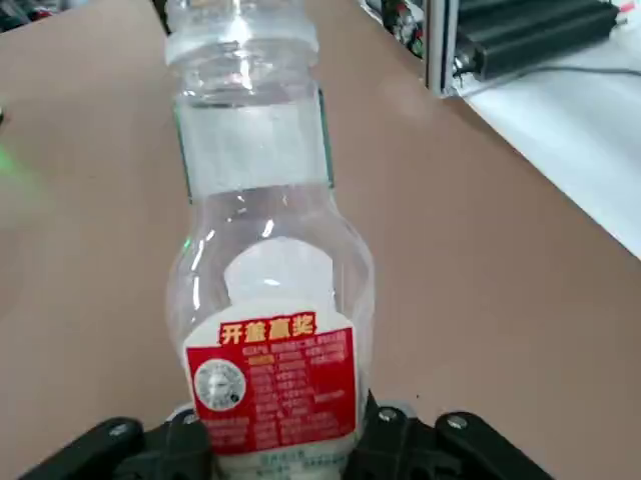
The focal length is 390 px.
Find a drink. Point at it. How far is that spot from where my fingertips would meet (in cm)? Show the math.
Where the fingertips would meet: pixel (300, 377), depth ≈ 15.6 cm
Drink: pixel (264, 269), depth ≈ 9.5 cm
Ahead = object depth − fingertip depth = 9.5 − 15.6 = -6.1 cm
Right of the fingertips ≈ -0.5 cm
Down from the fingertips ≈ -4.8 cm
Straight-line distance = √(ahead² + right² + down²) = √((-6.1)² + (-0.5)² + (-4.8)²) = 7.8 cm
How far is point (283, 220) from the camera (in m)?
0.103
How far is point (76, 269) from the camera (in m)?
0.612
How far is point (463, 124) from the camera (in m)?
0.633
